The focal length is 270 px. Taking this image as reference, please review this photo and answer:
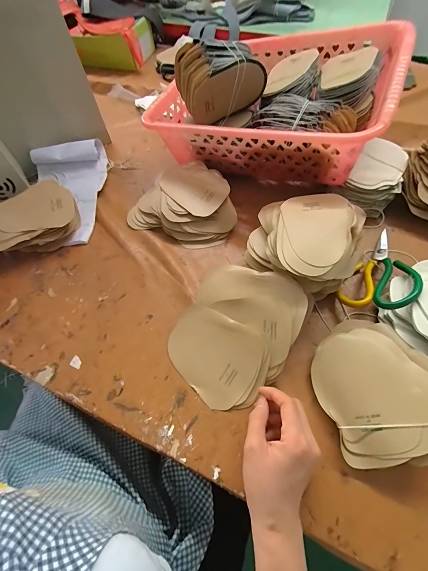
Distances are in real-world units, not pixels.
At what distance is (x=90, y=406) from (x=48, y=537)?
180 mm

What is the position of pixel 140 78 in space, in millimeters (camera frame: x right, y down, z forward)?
(-226, -639, 846)

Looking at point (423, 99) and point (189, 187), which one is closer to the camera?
point (189, 187)

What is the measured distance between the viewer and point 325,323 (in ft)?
1.371

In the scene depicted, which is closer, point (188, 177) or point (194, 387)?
point (194, 387)

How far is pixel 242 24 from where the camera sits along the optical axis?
2.687 ft

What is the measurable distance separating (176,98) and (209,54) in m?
0.147

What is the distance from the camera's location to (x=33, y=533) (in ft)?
0.647

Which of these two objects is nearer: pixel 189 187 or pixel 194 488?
pixel 194 488

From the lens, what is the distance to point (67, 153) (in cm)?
56.8

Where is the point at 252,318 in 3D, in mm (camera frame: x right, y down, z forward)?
(53, 46, 375)

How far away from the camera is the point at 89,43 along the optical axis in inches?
31.99

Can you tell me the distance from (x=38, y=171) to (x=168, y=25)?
709 millimetres

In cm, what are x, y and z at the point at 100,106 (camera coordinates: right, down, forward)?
(-30.5, -48.1, 73.7)

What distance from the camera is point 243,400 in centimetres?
36.3

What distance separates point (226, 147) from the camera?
482 millimetres

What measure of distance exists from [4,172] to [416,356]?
2.391 feet

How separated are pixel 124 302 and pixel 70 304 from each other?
0.298 feet

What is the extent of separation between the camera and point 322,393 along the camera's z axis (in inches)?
13.94

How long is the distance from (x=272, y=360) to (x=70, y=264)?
1.252 feet

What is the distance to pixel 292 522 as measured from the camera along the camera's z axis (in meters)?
0.269

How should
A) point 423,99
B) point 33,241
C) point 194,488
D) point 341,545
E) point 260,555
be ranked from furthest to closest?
1. point 423,99
2. point 33,241
3. point 194,488
4. point 341,545
5. point 260,555

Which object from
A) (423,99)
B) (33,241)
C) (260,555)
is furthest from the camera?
(423,99)
